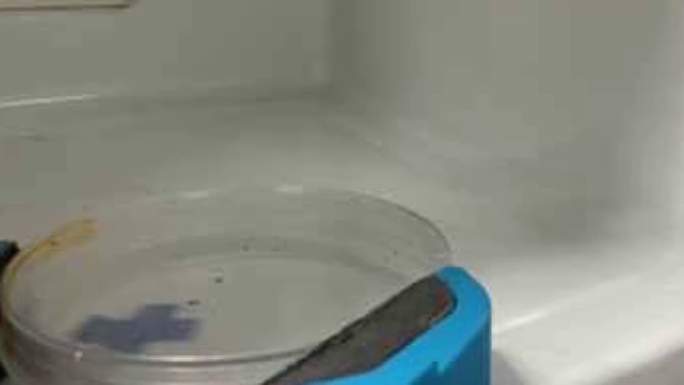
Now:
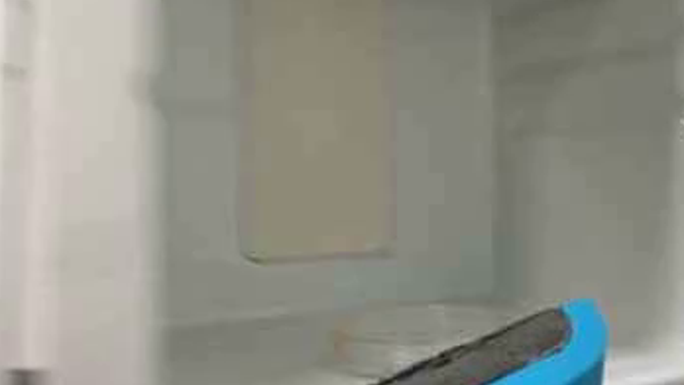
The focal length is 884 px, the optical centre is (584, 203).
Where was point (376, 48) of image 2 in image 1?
out of view
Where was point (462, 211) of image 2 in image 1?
out of view
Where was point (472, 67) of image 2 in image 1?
out of view
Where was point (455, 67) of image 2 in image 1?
out of view
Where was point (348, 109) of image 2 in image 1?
out of view
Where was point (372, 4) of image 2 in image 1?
out of view
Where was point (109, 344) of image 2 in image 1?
out of view
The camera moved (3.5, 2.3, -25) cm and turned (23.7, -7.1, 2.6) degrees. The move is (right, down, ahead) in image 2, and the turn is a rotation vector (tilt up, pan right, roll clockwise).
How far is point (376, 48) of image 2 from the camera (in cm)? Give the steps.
In image 1: out of view, so can't triangulate
Estimated depth ≈ 58.3 cm
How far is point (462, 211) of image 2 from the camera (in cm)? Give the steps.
In image 1: out of view, so can't triangulate
Estimated depth ≈ 61.8 cm
